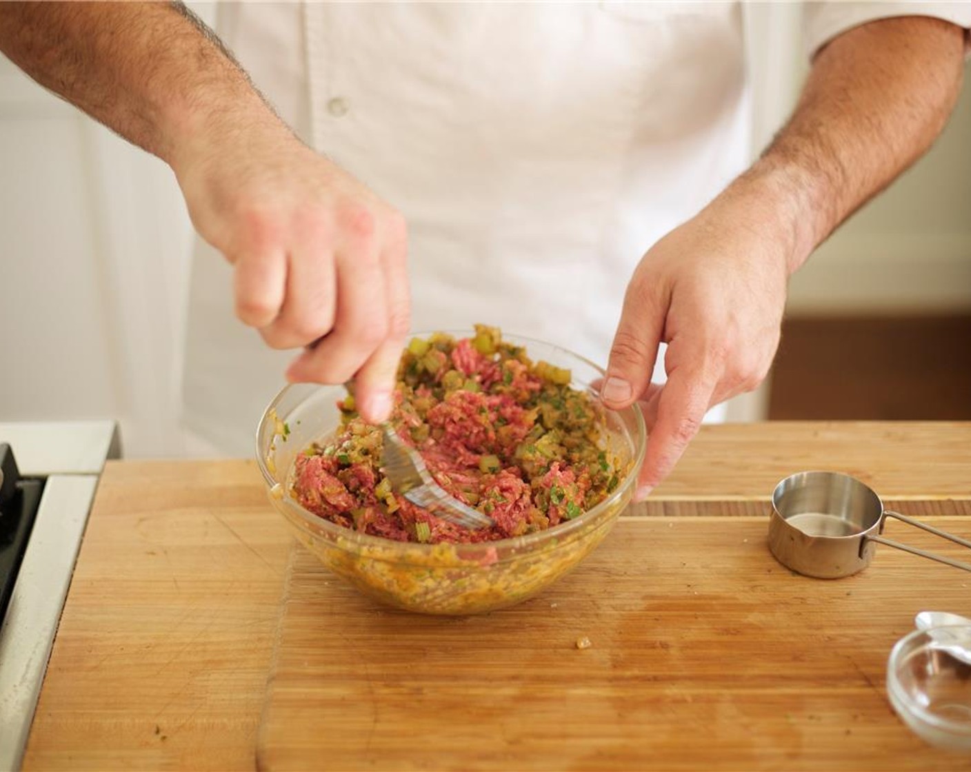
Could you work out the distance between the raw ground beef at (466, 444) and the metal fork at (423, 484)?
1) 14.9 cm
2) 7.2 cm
2
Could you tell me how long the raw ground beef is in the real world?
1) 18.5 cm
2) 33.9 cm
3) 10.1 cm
1
